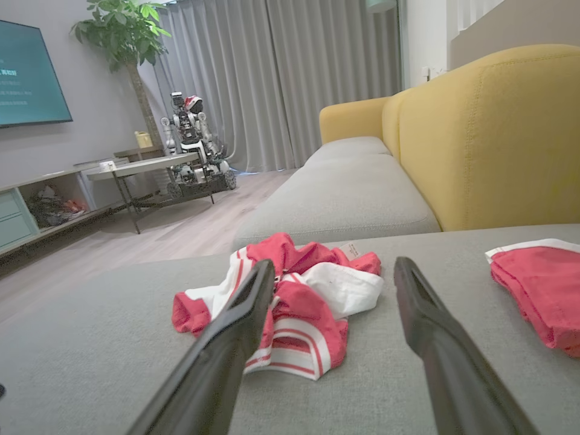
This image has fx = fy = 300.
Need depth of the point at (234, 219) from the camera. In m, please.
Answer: It's about 2.16 m away.
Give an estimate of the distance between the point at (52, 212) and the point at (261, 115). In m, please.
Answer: Close to 2.34 m.
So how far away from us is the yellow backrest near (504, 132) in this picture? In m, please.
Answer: 0.53 m from the camera.
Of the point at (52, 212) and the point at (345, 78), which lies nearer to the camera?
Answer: I'd say the point at (52, 212).
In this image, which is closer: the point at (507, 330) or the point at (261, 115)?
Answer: The point at (507, 330), by the look of it.
